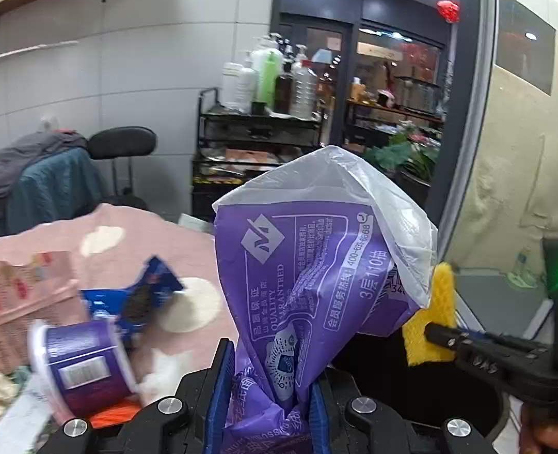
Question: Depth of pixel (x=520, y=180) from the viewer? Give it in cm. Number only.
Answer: 145.9

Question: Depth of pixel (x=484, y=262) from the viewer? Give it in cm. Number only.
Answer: 166.2

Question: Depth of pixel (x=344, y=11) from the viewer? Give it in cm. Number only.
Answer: 360.0

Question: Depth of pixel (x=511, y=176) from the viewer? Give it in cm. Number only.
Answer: 144.5

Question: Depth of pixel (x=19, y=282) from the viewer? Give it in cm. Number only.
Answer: 20.7

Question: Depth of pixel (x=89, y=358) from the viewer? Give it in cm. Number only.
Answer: 16.8

